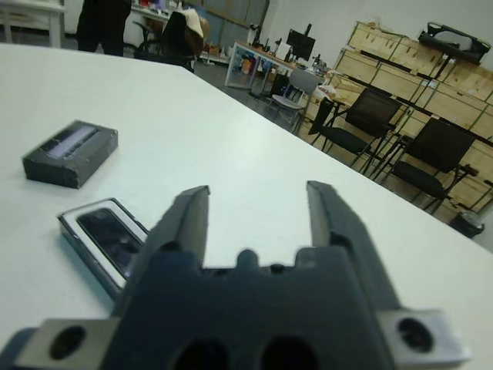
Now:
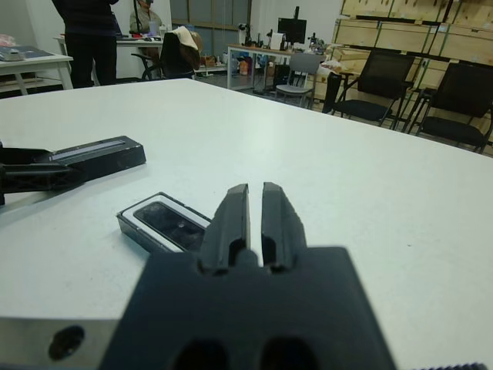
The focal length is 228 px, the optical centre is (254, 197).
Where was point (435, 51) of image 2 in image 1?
[421, 103]
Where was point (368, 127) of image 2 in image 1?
[340, 166]
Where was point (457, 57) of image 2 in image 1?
[438, 114]
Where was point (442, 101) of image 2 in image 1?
[416, 150]
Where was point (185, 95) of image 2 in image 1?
[174, 87]
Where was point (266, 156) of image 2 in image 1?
[236, 175]
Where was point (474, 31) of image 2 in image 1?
[459, 95]
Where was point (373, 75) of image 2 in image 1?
[361, 111]
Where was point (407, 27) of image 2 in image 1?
[403, 74]
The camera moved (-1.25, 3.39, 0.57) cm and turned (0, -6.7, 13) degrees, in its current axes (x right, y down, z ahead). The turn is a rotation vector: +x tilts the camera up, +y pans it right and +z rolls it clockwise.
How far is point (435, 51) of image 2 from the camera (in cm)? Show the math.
Same point in image 1: (421, 103)
Lens distortion: small
Without the rotation = (421, 103) rotated by (0, 6.7, -13) degrees = (437, 52)
Shift in x = 437 - 435 = 2 px, too small to triangulate
Estimated depth ~ 229.2 cm
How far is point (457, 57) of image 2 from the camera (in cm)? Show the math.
Same point in image 1: (438, 114)
Lens distortion: too large to triangulate
Estimated depth ~ 217.1 cm
